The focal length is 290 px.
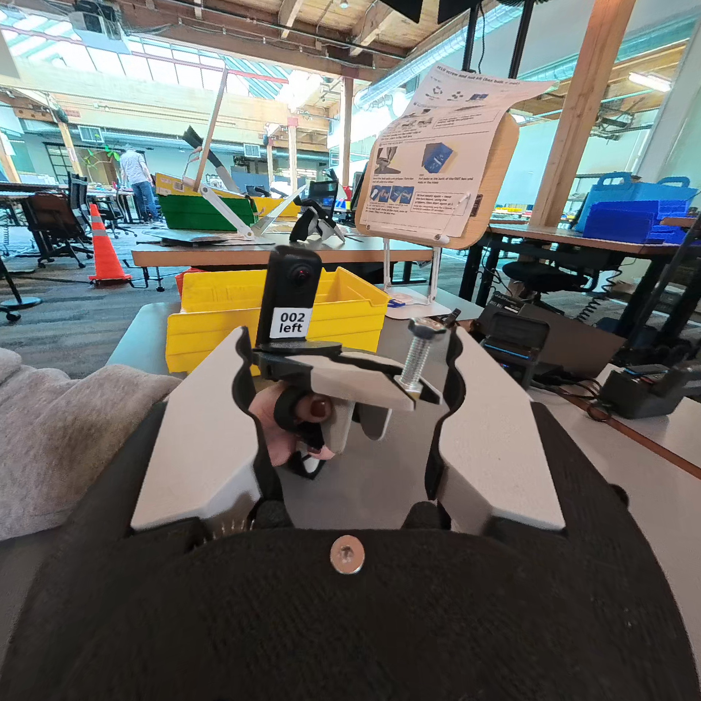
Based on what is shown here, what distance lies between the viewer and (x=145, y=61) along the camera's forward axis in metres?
4.969

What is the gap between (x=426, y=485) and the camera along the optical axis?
9.50 inches

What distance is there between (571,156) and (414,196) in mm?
2569

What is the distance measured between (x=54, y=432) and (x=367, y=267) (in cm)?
73.7

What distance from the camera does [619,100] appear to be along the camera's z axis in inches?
136.39

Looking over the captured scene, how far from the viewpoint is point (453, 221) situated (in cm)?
58.0

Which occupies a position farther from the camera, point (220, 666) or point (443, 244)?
point (443, 244)

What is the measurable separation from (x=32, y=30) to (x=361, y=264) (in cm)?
692.9

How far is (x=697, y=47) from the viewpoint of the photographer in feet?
7.969

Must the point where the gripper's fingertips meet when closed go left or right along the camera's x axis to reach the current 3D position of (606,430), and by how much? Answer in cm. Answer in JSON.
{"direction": "right", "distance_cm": 30.2}

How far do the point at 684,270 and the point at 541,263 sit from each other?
1838 mm

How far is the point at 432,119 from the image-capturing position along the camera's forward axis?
61.0 centimetres

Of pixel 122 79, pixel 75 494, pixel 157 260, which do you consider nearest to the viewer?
pixel 75 494

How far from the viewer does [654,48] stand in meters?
2.753

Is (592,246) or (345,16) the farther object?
(345,16)

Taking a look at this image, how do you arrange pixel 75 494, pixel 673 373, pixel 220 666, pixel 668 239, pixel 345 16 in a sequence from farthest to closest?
1. pixel 345 16
2. pixel 668 239
3. pixel 673 373
4. pixel 75 494
5. pixel 220 666

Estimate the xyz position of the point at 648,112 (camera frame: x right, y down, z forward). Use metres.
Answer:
(3.260, -2.597, 3.216)

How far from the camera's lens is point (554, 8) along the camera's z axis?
328.9cm

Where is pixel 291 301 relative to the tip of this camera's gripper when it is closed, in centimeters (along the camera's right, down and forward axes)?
(-5.2, -3.0, 10.5)

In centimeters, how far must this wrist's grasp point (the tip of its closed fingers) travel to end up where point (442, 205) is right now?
55.6

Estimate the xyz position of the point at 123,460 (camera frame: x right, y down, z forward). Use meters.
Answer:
(-0.055, 0.026, 0.071)

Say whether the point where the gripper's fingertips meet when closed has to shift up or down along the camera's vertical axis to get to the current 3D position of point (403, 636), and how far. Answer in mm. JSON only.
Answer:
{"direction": "down", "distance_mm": 53}

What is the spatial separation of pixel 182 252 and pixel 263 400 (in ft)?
1.810

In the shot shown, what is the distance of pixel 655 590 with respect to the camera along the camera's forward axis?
0.049 metres

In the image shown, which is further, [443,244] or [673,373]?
[443,244]

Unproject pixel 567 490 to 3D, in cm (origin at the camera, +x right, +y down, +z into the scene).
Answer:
(4.7, 3.0, 6.4)
